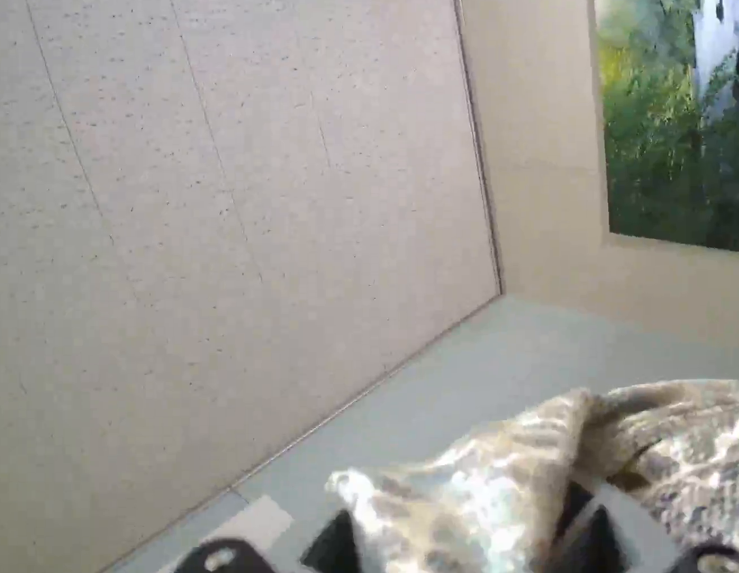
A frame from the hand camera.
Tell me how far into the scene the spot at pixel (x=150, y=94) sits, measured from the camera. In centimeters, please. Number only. 126
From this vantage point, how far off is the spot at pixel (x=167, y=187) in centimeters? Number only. 132
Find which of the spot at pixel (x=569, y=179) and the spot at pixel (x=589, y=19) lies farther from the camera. spot at pixel (x=569, y=179)
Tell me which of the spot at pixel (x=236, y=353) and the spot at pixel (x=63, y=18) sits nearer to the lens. spot at pixel (x=63, y=18)
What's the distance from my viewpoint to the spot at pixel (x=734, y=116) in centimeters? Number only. 122
